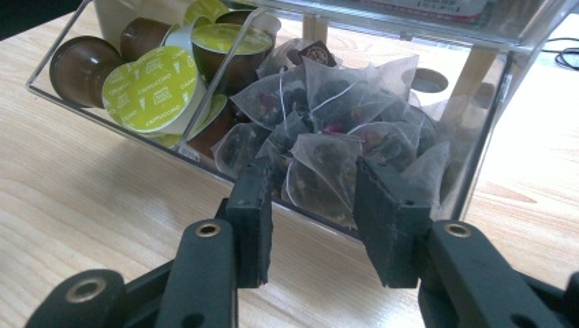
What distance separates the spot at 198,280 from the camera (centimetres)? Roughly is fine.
5 centimetres or so.
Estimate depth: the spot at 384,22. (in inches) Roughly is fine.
It's about 5 inches away.
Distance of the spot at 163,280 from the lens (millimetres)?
Close to 62 millimetres.
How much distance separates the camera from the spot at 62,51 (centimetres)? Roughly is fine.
Approximately 20 centimetres.
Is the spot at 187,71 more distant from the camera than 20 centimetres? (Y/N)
N
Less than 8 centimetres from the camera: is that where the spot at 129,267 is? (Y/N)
N
